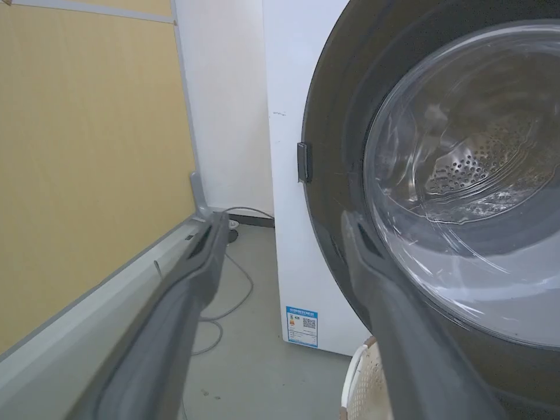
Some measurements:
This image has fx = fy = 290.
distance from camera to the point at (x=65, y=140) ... 0.660 metres
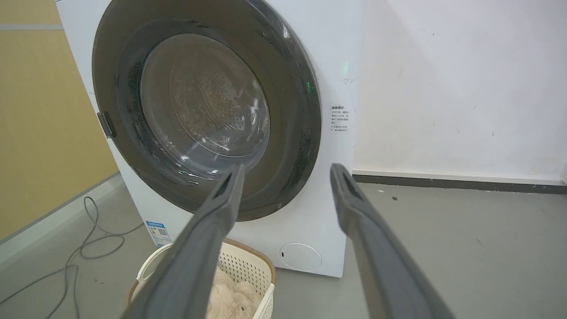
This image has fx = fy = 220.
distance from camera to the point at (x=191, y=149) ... 0.542 metres
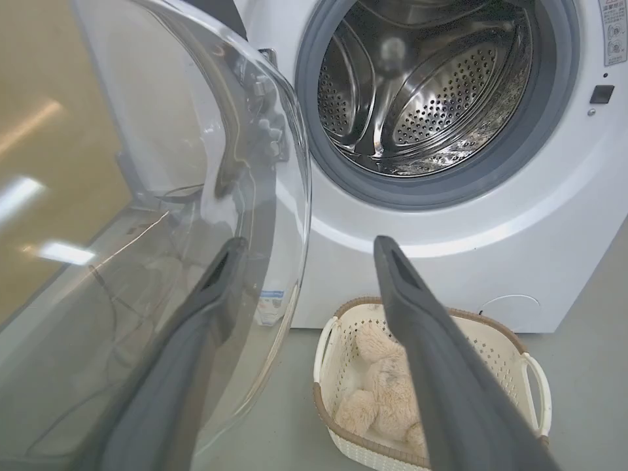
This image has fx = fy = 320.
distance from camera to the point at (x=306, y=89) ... 0.386 metres
